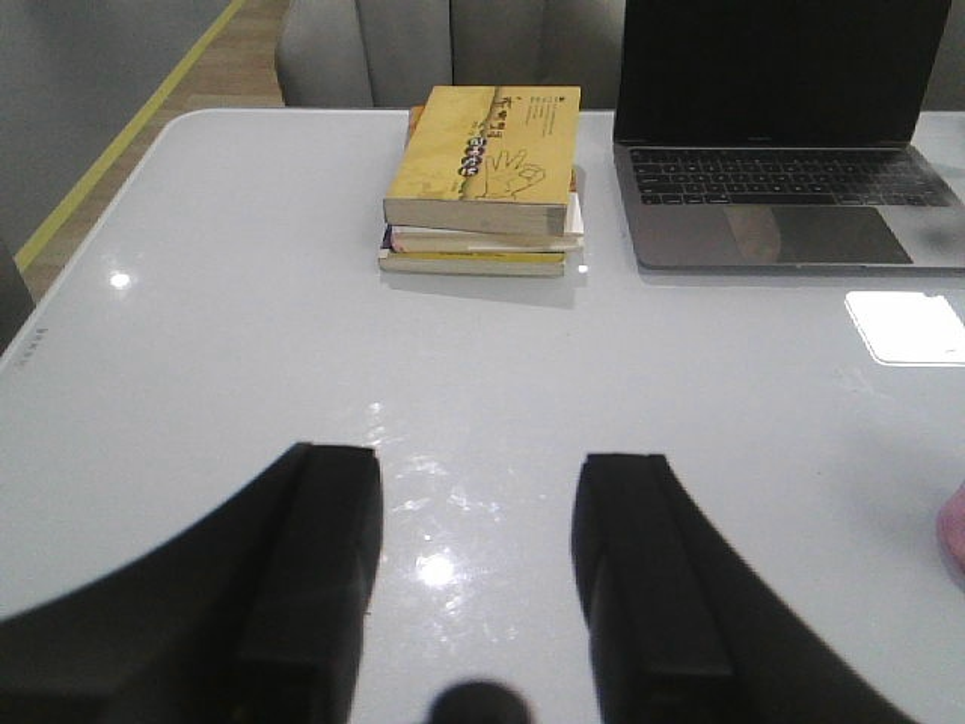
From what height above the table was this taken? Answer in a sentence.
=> It's 37.3 centimeters up.
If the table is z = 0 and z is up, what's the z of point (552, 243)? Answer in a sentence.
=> Its height is 2.8 centimeters.
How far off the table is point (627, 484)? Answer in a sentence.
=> It's 28.7 centimeters up.
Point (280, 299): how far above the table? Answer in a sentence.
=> It's 0.0 centimeters up.
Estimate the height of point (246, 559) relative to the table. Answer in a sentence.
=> Its height is 30.0 centimeters.
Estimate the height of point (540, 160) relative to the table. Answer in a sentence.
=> It's 6.7 centimeters up.
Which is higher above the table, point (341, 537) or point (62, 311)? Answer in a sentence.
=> Point (341, 537) is higher.
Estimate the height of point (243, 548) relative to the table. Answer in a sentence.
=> Its height is 30.0 centimeters.
